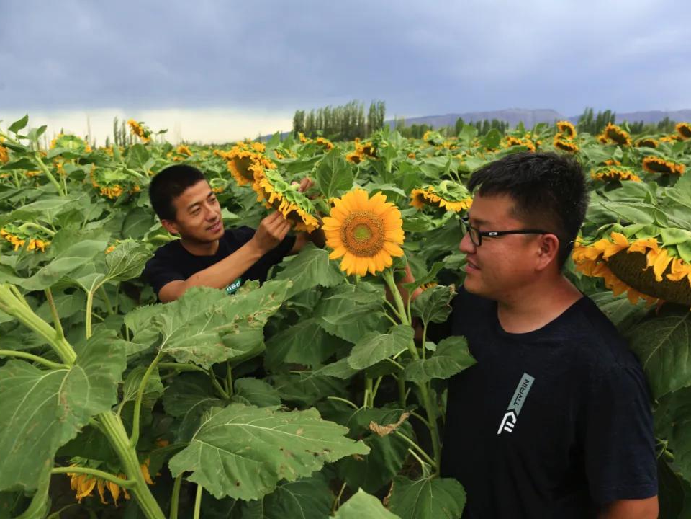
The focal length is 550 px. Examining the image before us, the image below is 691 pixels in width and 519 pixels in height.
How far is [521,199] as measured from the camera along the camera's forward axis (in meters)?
1.35

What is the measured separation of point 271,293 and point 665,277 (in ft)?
2.72

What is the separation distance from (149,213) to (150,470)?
296cm

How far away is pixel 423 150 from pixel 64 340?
5167 mm

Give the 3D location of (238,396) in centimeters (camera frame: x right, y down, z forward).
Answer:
(-35, 45, 181)

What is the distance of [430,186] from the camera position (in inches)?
99.0

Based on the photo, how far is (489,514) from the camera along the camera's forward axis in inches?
58.6

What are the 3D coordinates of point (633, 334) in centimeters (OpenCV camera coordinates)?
(67, 17, 128)

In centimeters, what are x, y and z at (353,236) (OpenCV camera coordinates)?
(2, -7, 154)

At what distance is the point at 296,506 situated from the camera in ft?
5.28

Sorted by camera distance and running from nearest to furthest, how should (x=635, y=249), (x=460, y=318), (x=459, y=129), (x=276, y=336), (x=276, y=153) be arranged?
(x=635, y=249) → (x=460, y=318) → (x=276, y=336) → (x=276, y=153) → (x=459, y=129)

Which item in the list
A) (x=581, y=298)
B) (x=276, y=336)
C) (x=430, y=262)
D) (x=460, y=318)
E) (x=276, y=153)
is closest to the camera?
(x=581, y=298)

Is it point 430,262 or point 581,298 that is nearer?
point 581,298

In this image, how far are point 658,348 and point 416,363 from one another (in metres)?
0.57

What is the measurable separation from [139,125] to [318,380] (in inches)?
164

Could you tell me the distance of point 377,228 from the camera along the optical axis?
5.03 ft

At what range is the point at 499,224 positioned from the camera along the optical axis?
1363 mm

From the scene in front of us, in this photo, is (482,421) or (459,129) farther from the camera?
(459,129)

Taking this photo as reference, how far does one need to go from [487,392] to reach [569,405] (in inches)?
8.6

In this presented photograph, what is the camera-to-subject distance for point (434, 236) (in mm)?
2289

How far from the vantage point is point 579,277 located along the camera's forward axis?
1.80 metres

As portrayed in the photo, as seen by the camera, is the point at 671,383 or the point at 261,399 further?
the point at 261,399

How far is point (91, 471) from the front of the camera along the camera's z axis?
1068mm
